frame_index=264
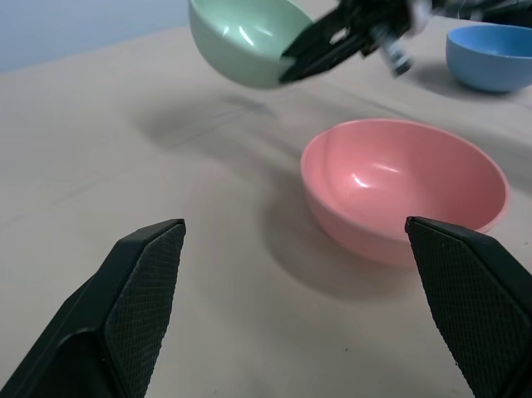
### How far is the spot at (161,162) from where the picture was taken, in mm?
325 mm

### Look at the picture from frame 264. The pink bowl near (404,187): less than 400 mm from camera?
yes

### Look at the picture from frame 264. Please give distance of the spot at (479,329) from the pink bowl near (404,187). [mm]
217 mm

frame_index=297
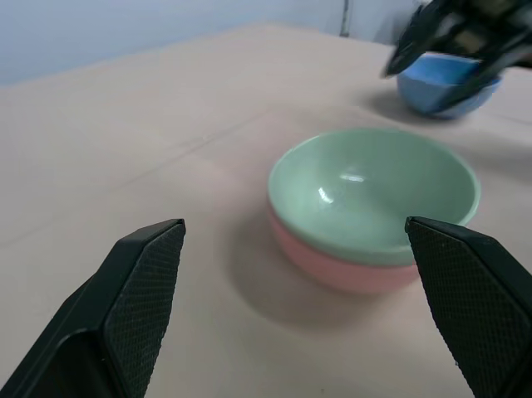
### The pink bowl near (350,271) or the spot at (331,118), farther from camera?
the spot at (331,118)

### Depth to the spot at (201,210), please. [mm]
293 mm

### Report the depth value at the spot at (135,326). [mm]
66 mm

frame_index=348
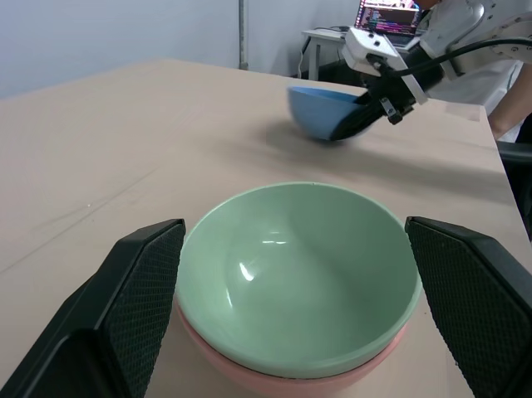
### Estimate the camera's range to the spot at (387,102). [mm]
377 mm

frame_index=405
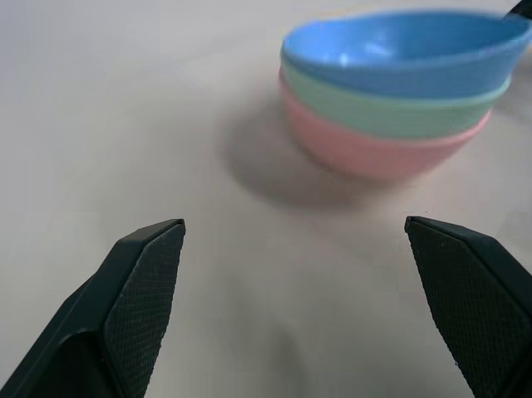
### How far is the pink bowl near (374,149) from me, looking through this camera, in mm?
178 mm

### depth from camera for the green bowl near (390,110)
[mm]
158 mm

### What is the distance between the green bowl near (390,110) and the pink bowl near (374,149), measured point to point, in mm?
26 mm

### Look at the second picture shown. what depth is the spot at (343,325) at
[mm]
203 mm

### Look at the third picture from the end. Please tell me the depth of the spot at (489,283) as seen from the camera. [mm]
65 mm

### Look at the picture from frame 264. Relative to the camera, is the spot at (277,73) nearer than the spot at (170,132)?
yes

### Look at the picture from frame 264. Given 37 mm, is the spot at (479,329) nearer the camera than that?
no

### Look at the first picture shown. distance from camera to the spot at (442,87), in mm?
431 mm

